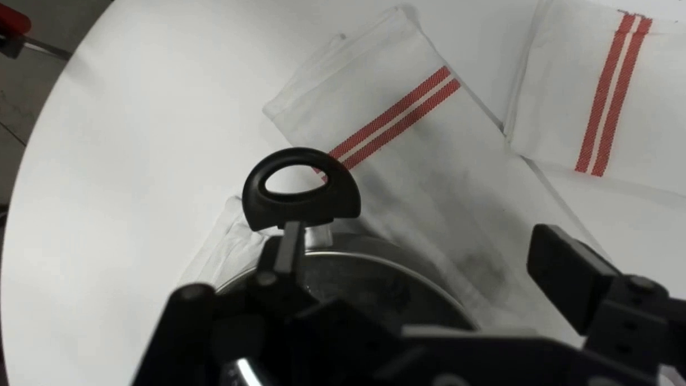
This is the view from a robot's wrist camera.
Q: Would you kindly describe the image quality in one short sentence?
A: The image is somewhat soft and grainy, with dim, muted lighting.
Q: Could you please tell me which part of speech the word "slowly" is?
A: An adverb
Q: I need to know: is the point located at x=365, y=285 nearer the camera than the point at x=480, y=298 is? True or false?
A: True.
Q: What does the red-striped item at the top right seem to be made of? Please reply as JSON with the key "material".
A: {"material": "fabric"}
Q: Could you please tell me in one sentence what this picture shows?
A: A black gripper is held over a dark pot with a black loop handle, on a white table with folded white cloths that have red stripes.
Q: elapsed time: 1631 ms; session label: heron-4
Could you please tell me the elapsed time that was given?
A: 1631 ms
